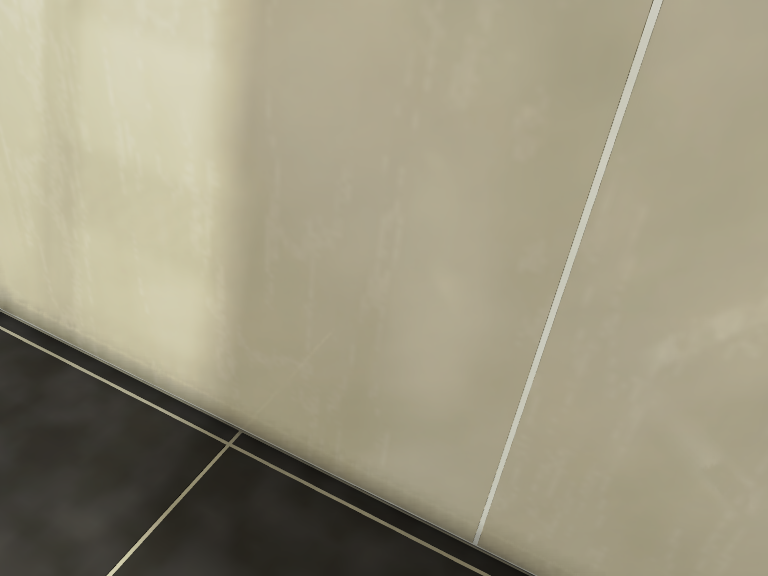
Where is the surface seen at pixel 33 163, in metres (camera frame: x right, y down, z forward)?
(-0.290, -0.103, 0.565)

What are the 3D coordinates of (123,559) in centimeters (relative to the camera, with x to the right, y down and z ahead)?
(-19.8, 20.6, 51.9)

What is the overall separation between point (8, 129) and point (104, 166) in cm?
10.2

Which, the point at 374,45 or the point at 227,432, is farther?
the point at 227,432

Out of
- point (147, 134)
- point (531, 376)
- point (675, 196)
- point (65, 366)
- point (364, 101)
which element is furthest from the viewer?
point (65, 366)

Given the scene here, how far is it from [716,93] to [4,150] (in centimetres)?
54.0

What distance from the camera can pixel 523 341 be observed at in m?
0.431

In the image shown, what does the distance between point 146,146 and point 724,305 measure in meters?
0.393

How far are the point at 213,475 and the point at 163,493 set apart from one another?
43 millimetres

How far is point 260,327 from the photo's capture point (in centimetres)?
54.1

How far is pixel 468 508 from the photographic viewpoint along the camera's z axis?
539mm

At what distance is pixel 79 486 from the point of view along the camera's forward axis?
1.848 ft

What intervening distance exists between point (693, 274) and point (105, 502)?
472mm

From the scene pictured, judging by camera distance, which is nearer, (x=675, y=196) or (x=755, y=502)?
(x=675, y=196)

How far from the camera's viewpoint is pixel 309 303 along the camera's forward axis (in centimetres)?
50.1

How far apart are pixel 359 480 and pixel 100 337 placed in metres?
0.287

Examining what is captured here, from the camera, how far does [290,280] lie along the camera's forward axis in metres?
0.498

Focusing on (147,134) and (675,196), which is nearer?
(675,196)

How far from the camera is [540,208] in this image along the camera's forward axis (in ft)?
1.241

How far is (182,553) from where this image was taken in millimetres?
527

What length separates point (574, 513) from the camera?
1.602ft

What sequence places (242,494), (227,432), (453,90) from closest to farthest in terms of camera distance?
1. (453,90)
2. (242,494)
3. (227,432)

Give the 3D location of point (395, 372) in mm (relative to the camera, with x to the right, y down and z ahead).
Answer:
(8, 62, 498)
